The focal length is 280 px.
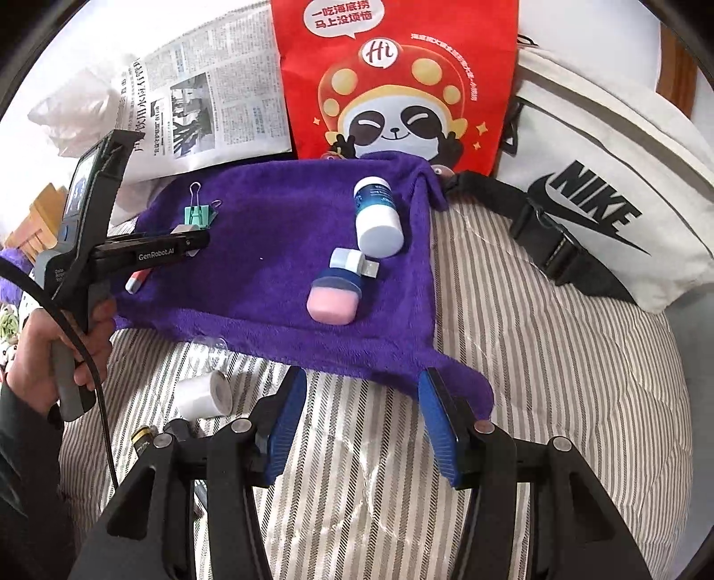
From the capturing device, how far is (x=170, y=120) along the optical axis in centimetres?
22.1

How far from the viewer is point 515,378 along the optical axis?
0.163m

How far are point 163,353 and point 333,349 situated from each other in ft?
0.519

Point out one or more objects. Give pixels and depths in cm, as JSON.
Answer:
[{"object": "striped bedding", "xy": [558, 357], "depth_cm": 16.7}]

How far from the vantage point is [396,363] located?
143mm

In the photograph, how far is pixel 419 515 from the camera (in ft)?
0.392

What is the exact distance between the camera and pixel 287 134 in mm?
260

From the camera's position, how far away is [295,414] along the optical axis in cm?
9.4

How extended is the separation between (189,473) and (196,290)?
0.644 ft

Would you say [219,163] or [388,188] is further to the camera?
[219,163]

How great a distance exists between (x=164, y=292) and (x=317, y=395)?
0.186 m

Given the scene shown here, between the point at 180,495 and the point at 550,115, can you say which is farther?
the point at 550,115

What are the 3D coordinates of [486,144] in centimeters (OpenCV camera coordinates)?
(13.1, -16.7, 23.4)

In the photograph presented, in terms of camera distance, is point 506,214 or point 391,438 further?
point 506,214

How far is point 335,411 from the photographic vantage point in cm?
15.9

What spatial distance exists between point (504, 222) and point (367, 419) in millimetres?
236

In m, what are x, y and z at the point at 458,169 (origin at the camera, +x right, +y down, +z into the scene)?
(0.106, -0.147, 0.264)

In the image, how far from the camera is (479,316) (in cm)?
19.3
